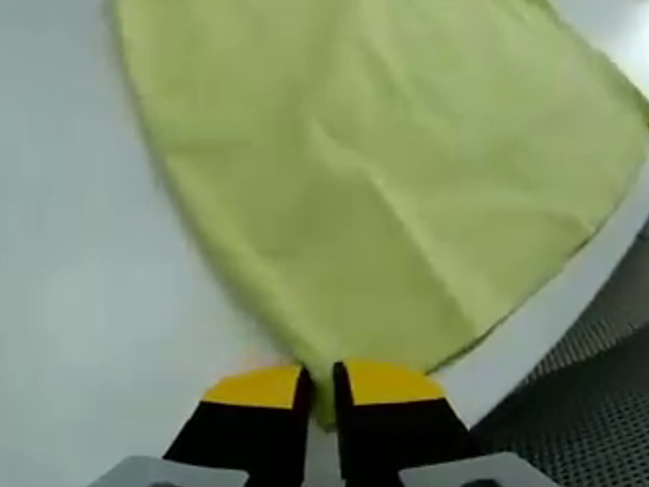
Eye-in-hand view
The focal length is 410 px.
From the camera's point of view, which is nearer: the spot at pixel (556, 219) or the spot at pixel (242, 150)? Reply in plain English.
Answer:
The spot at pixel (242, 150), I think.
Tell me how far it is between the yellow-green cloth template at pixel (373, 127) and the spot at pixel (419, 174). Reply in plain English.
Answer:
That's roughly 1.2 inches.
If I'm looking through this camera, how far away is the yellow-green cloth template at pixel (373, 127)? Reply in plain English.
Answer:
Around 6.9 inches.
Which is closest to the camera between the spot at pixel (92, 275) and the spot at pixel (455, 92)? Reply in plain English.
Answer:
Pretty sure it's the spot at pixel (92, 275).
What distance separates the spot at pixel (455, 92) from the spot at pixel (92, 275)? Reply in plain English.
Answer:
Approximately 7.5 inches.
Am I right that the spot at pixel (419, 174) is closer to the camera than the spot at pixel (67, 246), or not?
Answer:
No
What's the distance from my viewpoint to the spot at pixel (497, 345)? Reply in plain English.
Answer:
Its depth is about 5.9 inches.
how far away is the spot at pixel (497, 345) from the spot at pixel (242, 150)
Reply in plain English.
Answer:
5.0 inches or so.
